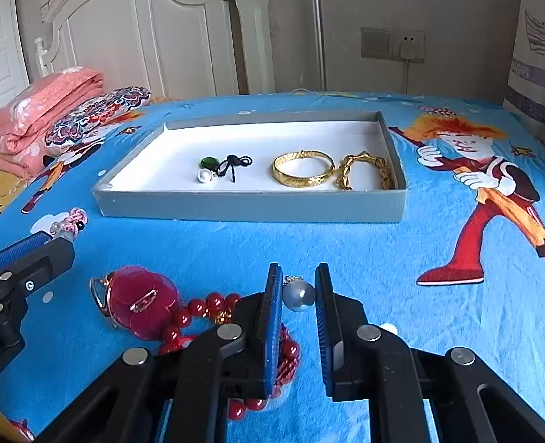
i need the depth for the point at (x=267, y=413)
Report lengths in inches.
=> 5.3 inches.
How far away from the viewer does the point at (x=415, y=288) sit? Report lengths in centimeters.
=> 18.1 centimeters.
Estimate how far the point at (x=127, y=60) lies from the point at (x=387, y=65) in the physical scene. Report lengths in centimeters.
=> 98.7 centimeters.
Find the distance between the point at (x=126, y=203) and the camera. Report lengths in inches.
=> 10.6 inches.
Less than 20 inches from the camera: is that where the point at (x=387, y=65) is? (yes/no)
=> No.
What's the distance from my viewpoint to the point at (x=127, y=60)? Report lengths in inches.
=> 39.5 inches.
